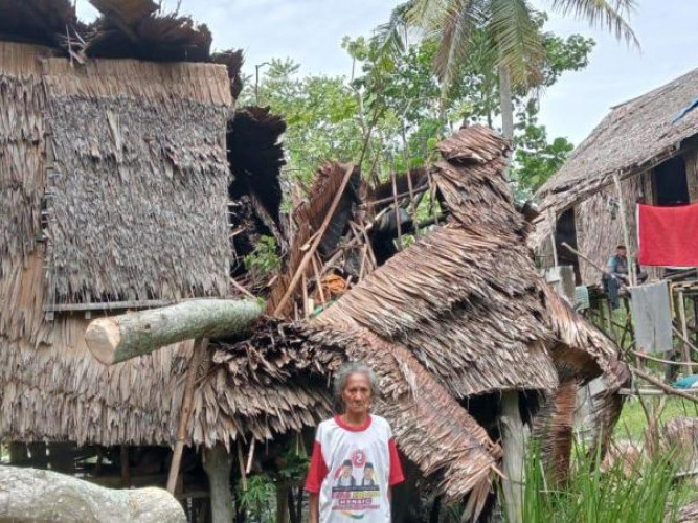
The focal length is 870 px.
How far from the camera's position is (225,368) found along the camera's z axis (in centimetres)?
552

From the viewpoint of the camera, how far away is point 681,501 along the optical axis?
4.93m

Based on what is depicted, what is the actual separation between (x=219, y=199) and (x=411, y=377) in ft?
5.92

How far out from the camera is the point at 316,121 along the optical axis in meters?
13.5

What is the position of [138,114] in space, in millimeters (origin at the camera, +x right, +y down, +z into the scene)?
(-1429, -999, 5909)

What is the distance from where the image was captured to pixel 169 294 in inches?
227

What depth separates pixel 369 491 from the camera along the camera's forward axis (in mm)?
4047

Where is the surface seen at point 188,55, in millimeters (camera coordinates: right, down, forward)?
(-1131, -1453, 6148)

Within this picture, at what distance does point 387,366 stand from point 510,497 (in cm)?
140

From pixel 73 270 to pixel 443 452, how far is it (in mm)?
2587

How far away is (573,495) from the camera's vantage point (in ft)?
12.3

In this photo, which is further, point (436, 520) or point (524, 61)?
point (524, 61)

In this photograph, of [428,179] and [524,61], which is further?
[524,61]

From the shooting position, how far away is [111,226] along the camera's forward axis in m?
5.69

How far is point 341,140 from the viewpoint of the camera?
480 inches

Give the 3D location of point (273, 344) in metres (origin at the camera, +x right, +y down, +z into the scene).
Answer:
(-0.48, 0.53, 5.58)

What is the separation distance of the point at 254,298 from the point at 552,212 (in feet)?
24.7

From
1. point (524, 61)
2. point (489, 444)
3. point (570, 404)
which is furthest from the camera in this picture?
point (524, 61)

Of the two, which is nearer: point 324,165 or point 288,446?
point 288,446

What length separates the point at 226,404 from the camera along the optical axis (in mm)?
5390

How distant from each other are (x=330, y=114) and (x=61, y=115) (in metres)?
7.47

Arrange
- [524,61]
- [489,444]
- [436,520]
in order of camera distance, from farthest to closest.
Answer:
1. [524,61]
2. [436,520]
3. [489,444]

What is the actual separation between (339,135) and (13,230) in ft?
24.4
